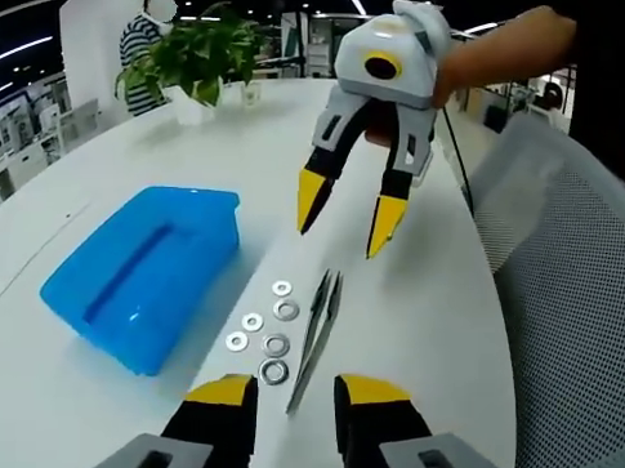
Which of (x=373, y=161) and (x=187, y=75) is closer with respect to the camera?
(x=373, y=161)

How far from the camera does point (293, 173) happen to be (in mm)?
387

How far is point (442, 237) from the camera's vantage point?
27.3cm

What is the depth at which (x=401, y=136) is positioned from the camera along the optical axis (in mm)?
196

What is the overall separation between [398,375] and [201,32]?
2.510ft

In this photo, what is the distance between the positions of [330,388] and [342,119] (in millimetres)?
200

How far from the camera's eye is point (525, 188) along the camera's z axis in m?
0.274

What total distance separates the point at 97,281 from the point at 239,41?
62.5 centimetres

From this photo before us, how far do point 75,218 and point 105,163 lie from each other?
0.881 ft

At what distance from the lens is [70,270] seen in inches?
6.41

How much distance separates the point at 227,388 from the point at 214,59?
2.165ft

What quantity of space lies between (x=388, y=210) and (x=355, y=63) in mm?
110

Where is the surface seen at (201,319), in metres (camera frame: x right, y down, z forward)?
(-0.085, 0.065, 0.189)

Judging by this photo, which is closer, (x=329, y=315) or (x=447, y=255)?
(x=329, y=315)

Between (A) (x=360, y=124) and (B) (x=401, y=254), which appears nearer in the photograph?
(A) (x=360, y=124)

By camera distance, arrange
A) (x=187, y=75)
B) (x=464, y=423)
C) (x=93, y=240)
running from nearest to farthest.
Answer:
(x=464, y=423) → (x=93, y=240) → (x=187, y=75)

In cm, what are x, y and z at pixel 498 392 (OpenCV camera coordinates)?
(13.6, 10.8, 13.6)

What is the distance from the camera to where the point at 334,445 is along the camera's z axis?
12.0 cm

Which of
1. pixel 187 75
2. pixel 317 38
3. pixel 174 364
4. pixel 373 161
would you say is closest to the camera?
pixel 174 364

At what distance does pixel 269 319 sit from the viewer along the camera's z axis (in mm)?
193

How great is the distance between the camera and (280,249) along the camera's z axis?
0.255 metres

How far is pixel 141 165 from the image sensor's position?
0.452 metres

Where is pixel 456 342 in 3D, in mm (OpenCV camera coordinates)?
(111, 79, 173)
